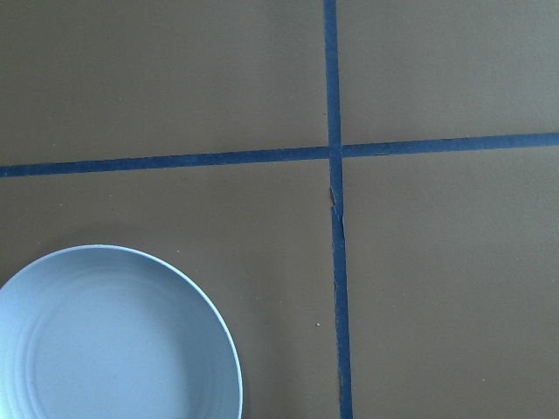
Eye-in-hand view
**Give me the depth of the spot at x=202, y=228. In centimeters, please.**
Its depth is about 33.9 cm.

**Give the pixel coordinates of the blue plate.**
x=114, y=340

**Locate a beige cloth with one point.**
I don't see any beige cloth in this image.

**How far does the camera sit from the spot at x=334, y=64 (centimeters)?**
Close to 32.8 cm.

